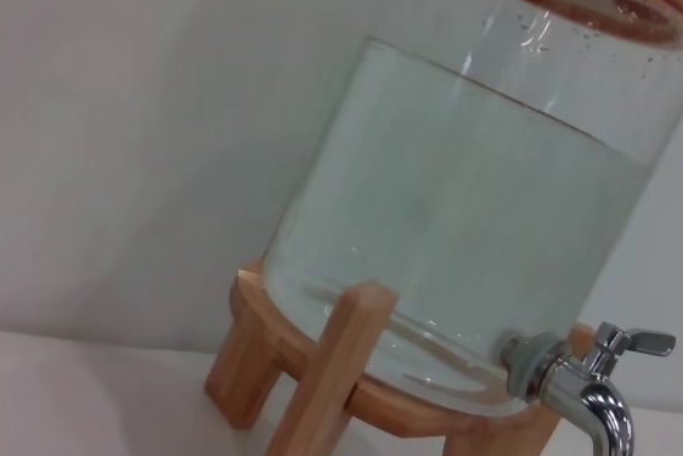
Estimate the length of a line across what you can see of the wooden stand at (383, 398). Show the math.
True size: about 19.0 cm
Edges: (213, 368), (554, 428)
Apparent size = sqrt((554 - 213)^2 + (428 - 368)^2) = 346 px
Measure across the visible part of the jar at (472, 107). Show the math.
True size: about 12.9 cm
Edges: (361, 47), (638, 196)
Apparent size = sqrt((638 - 361)^2 + (196 - 47)^2) = 315 px
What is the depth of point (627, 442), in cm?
28.2
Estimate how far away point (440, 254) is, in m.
0.290
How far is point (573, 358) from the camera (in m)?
0.296
